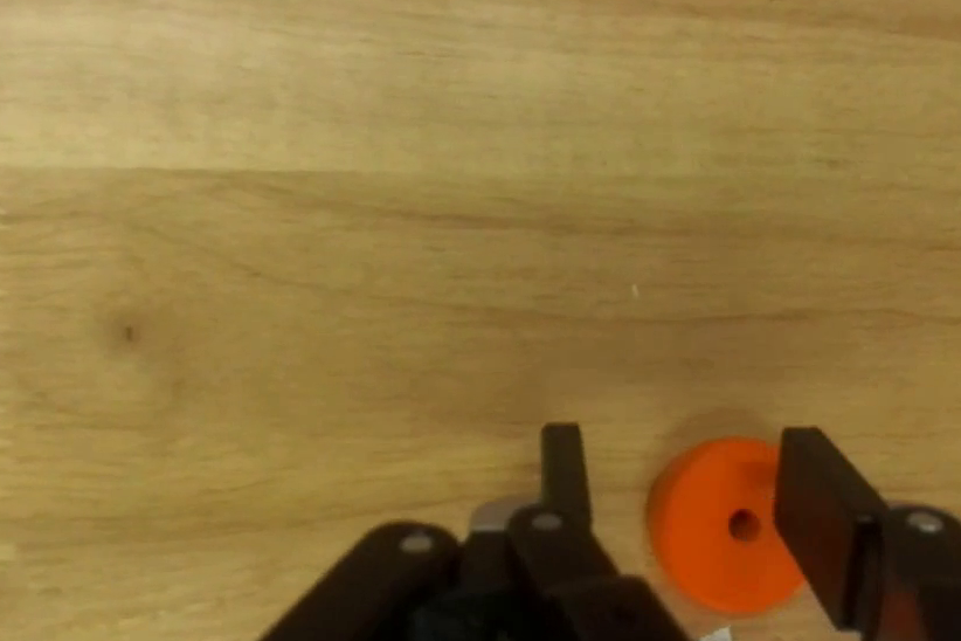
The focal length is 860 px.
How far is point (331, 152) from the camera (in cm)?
17.6
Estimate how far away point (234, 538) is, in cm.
17.1
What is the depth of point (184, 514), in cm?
16.9
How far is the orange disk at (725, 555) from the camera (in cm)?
17.9
